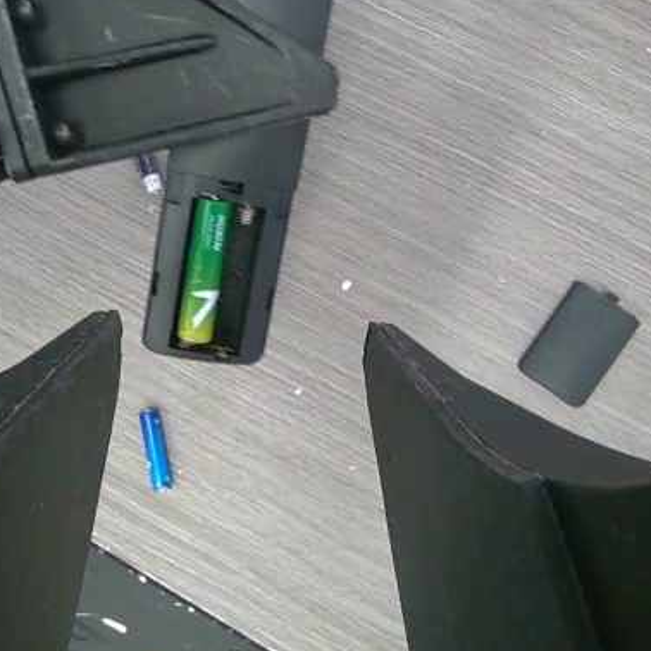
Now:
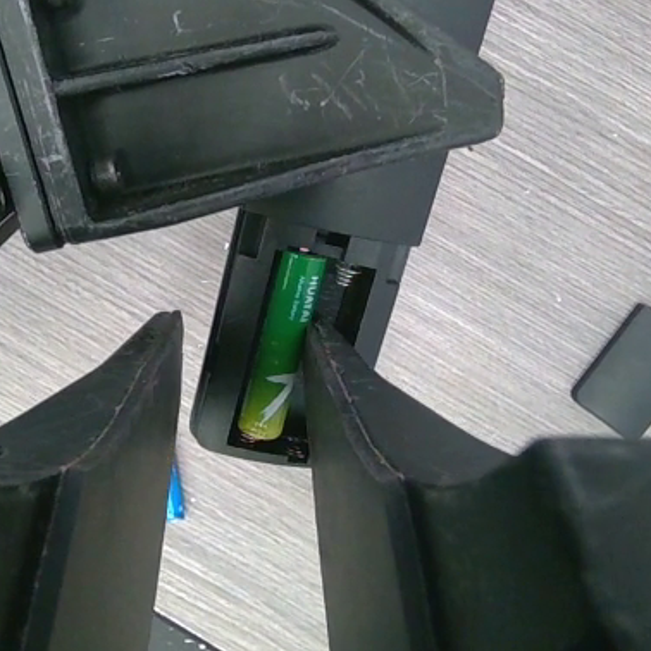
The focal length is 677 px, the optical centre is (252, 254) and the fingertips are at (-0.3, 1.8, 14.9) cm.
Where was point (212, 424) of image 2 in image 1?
[157, 331]
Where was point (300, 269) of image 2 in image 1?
[212, 211]
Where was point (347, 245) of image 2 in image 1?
[242, 191]
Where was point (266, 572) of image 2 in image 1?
[247, 538]
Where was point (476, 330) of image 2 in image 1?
[428, 311]
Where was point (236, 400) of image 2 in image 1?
[173, 312]
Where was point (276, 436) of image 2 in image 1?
[206, 341]
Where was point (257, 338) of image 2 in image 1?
[185, 263]
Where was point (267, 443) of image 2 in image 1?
[199, 345]
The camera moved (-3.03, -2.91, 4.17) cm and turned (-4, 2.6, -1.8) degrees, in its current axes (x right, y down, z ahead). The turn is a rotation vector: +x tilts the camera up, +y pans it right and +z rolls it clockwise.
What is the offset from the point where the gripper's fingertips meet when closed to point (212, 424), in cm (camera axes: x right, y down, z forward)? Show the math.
In image 1: (157, 331)
Lens distortion: small
Without the rotation = (157, 331) rotated by (4, -2.6, 1.8) degrees = (124, 280)
Parallax in y = 280 - 424 = -144 px
Pixels from centre = 280 - 254 = 26 px
Depth = (focal length * move down - pixels from centre * move ahead) / parallax = (677 * (-2.91) - 26 * 4.17) / (-144) = (-1970.07 - 108.42) / (-144) = -2078.49 / (-144) = 14.4 cm
Right of the camera = (x - centre x) * depth / focal length = (212 - 252) * 14.4 / 677 = -0.9 cm
Down from the camera = (y - centre y) * depth / focal length = (424 - 254) * 14.4 / 677 = 3.6 cm
From the fingertips = (right, down, depth) - fingertips = (-0.9, 3.6, 14.4) - (-0.3, 1.8, 14.9) = (-0.6, 1.8, -0.5) cm
If I closed now, would that point be between the fingertips? yes
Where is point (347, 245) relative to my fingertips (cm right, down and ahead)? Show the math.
In image 1: (242, 191)
Lens distortion: small
Without the rotation = (242, 191) rotated by (4, -2.6, 1.8) degrees = (214, 142)
Parallax in x = 214 - 347 = -133 px
Pixels from centre = 214 - 252 = -38 px
Depth = (focal length * move right - pixels from centre * move ahead) / parallax = (677 * (-3.03) - (-38) * 4.17) / (-133) = (-2051.31 - (-158.46)) / (-133) = -1892.85 / (-133) = 14.2 cm
Right of the camera = (x - centre x) * depth / focal length = (347 - 252) * 14.2 / 677 = 2.0 cm
Down from the camera = (y - centre y) * depth / focal length = (245 - 254) * 14.2 / 677 = -0.2 cm
From the fingertips = (right, down, depth) - fingertips = (2.0, -0.2, 14.2) - (-0.3, 1.8, 14.9) = (2.3, -2.0, -0.7) cm
If I closed now, would that point be between the fingertips? no
